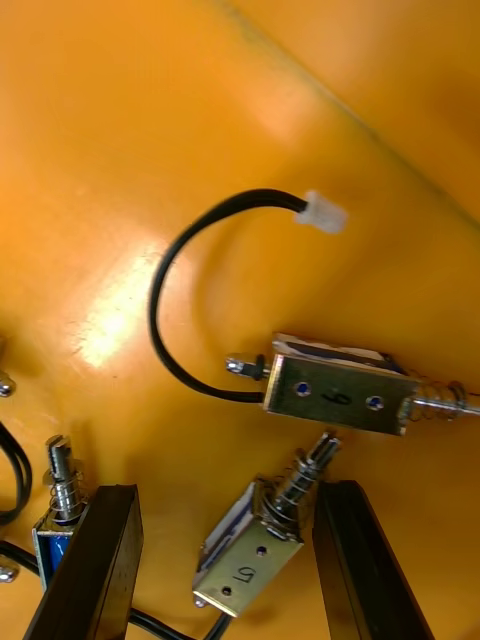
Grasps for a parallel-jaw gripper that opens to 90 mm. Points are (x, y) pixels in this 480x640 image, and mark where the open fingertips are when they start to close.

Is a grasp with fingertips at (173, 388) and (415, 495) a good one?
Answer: No

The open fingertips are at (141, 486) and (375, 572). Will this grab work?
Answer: Yes

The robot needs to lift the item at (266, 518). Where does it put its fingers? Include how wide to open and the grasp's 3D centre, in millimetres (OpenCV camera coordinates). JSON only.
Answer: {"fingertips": [[218, 462], [332, 554]], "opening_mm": 39, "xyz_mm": [12, 51, 100]}

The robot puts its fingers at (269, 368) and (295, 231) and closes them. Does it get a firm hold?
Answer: No

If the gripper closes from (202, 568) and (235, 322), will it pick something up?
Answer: No

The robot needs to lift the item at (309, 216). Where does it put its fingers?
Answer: [[264, 433], [302, 150]]

